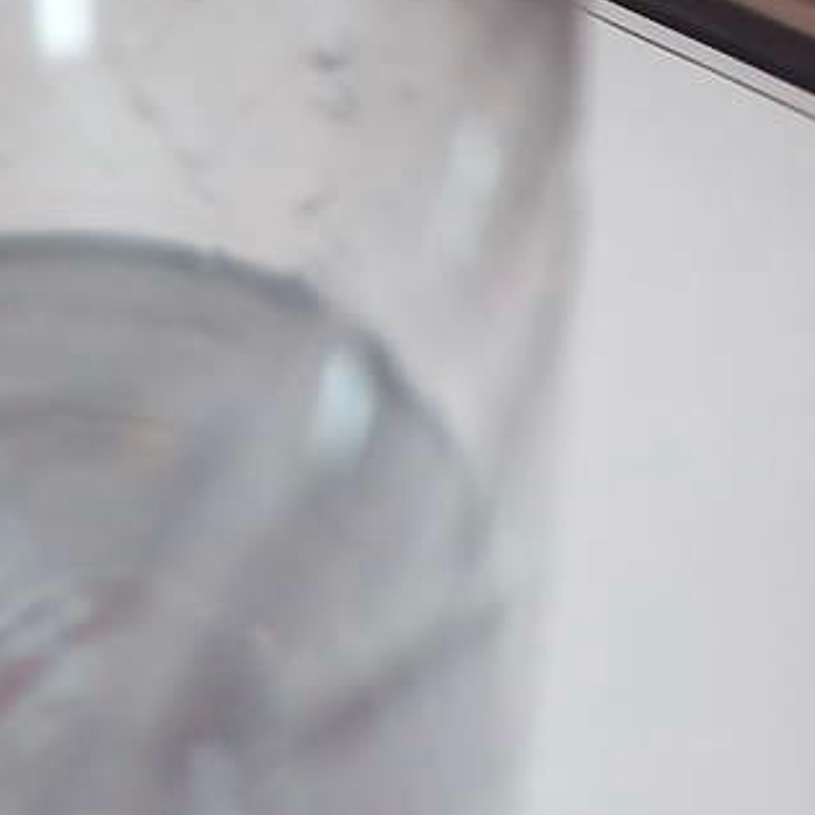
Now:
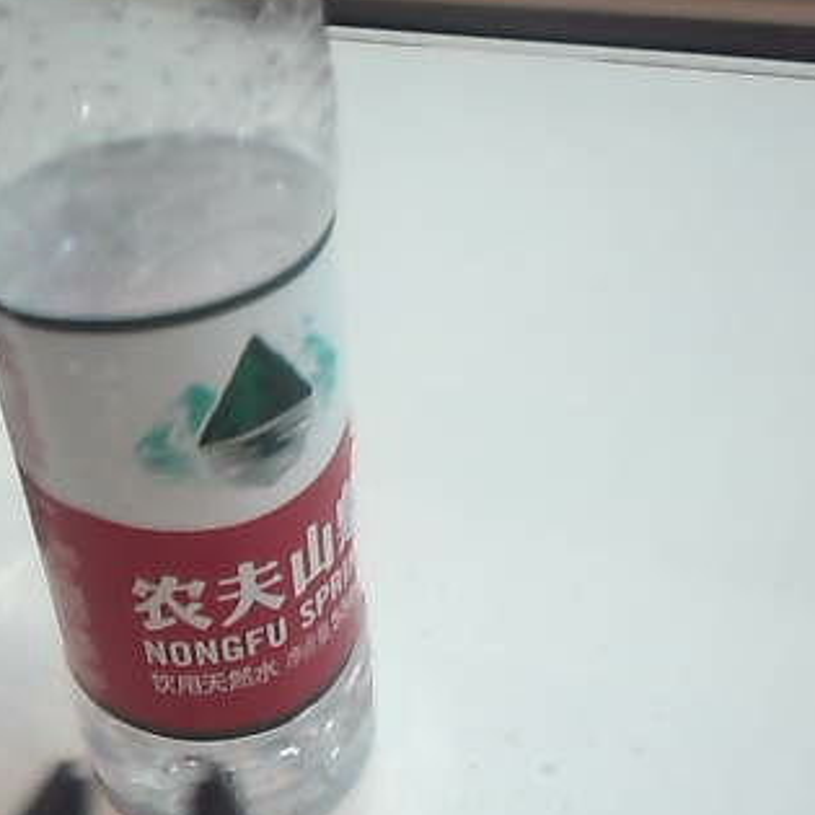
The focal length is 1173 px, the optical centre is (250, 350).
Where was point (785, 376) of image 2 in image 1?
[785, 642]
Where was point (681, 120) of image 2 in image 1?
[688, 145]
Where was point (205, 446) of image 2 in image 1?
out of view
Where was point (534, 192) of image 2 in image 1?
[486, 202]
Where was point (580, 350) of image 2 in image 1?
[508, 508]
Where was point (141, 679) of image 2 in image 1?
out of view
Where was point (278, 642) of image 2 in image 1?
out of view
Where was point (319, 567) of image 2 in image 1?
out of view
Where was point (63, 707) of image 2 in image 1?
out of view
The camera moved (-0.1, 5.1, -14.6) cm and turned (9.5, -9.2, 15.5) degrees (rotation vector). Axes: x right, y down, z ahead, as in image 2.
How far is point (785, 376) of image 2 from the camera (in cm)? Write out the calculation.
Match in image 1: (785, 642)
Lens distortion: small
Corrected for the turn = (785, 642) rotated by (-9.5, 9.2, -15.5) degrees = (1165, 689)
Parallax in x = 1165 - 785 = 380 px
Pixels from centre = 1165 - 250 = 915 px
Depth = (focal length * move right - pixels from centre * move ahead) / parallax = (1173 * (-0.1) - 915 * (-14.6)) / 380 = (-117.3 - (-13359)) / 380 = 13241.7 / 380 = 34.8 cm
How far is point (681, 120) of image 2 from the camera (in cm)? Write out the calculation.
Match in image 1: (688, 145)
Lens distortion: small
Corrected for the turn = (688, 145) rotated by (-9.5, 9.2, -15.5) degrees = (852, 192)
Parallax in x = 852 - 681 = 171 px
Pixels from centre = 852 - 250 = 602 px
Depth = (focal length * move right - pixels from centre * move ahead) / parallax = (1173 * (-0.1) - 602 * (-14.6)) / 171 = (-117.3 - (-8789.2)) / 171 = 8671.9 / 171 = 50.7 cm
